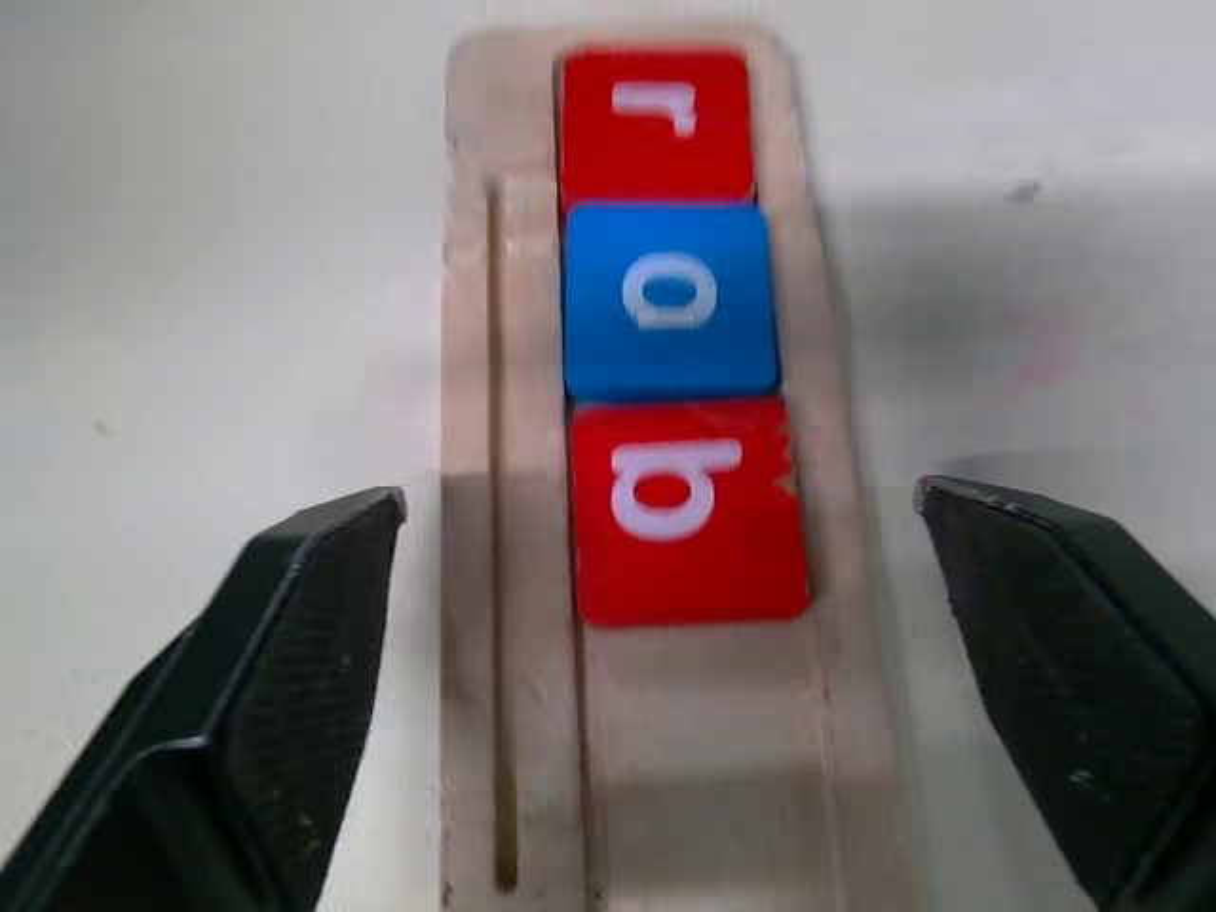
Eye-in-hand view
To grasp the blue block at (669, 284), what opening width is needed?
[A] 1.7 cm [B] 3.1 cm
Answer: [B] 3.1 cm
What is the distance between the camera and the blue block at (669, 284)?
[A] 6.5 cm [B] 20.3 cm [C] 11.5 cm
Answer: [C] 11.5 cm
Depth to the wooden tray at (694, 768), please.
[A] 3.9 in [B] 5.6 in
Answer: [A] 3.9 in
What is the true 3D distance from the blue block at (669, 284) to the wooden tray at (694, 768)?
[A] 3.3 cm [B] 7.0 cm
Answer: [B] 7.0 cm
